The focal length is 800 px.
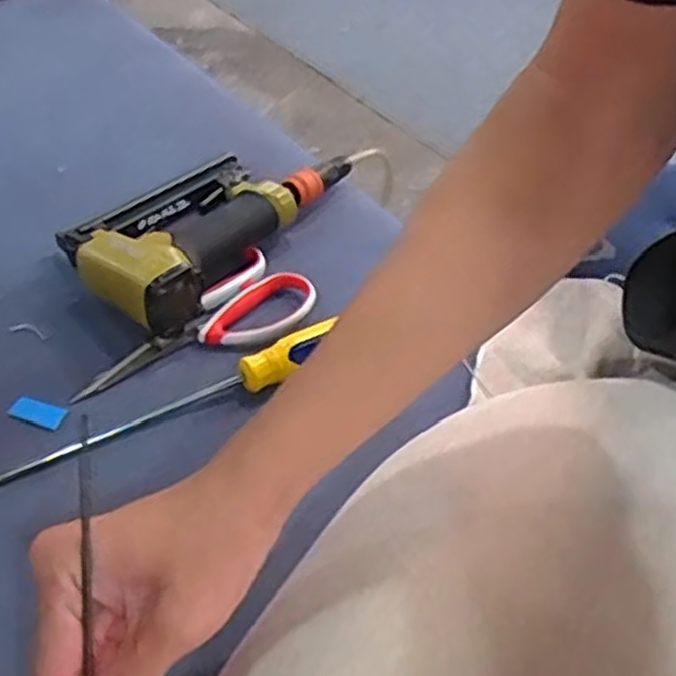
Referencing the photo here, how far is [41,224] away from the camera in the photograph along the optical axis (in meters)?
0.642

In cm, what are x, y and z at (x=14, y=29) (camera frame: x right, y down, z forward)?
(-36.8, -35.1, 86.2)

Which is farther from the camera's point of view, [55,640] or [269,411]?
[269,411]

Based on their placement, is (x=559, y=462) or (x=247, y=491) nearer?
(x=247, y=491)

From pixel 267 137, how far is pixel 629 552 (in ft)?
2.055

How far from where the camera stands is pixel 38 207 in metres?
0.660

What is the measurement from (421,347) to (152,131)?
0.499m

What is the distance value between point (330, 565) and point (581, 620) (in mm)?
111

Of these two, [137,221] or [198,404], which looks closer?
[198,404]

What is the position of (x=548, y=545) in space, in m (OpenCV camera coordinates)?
(0.097, 0.096, 0.398)

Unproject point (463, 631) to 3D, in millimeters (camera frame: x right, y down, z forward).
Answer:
(52, 126, 364)

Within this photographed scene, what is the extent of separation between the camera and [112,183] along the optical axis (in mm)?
704

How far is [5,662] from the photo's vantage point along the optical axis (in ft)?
1.287

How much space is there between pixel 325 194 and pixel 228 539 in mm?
409

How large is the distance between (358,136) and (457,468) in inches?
76.59

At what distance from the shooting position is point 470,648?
14.13 inches

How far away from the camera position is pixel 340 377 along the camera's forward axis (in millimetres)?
353

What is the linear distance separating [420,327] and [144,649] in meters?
0.173

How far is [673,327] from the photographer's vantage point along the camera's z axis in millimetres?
545

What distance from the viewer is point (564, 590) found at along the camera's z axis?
0.382 metres

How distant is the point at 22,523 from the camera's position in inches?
17.66

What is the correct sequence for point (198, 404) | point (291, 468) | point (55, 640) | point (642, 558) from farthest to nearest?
point (198, 404), point (642, 558), point (291, 468), point (55, 640)

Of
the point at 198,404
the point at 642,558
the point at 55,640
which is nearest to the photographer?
the point at 55,640
